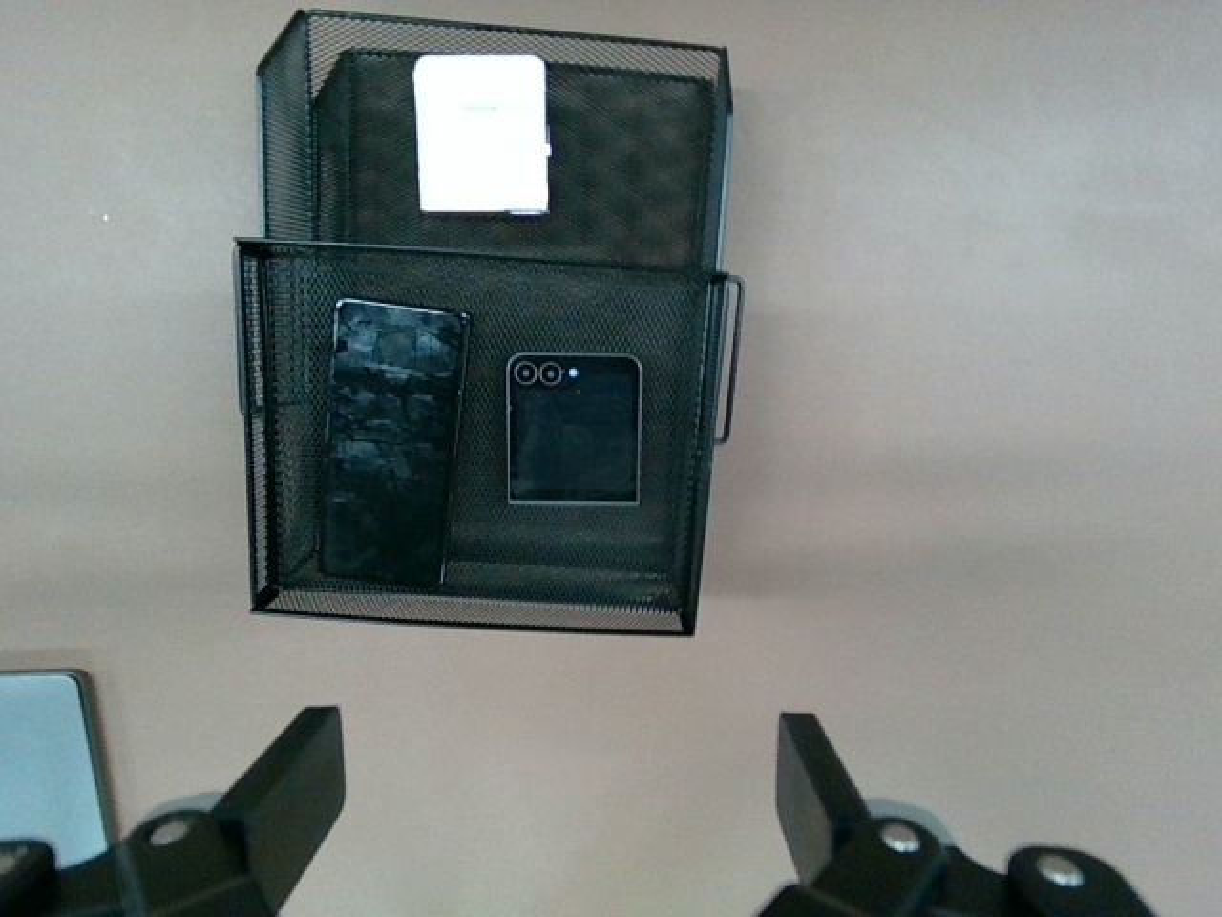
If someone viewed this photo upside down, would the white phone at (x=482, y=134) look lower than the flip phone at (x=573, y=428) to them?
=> Yes
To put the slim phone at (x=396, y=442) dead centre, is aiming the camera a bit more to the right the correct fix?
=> No
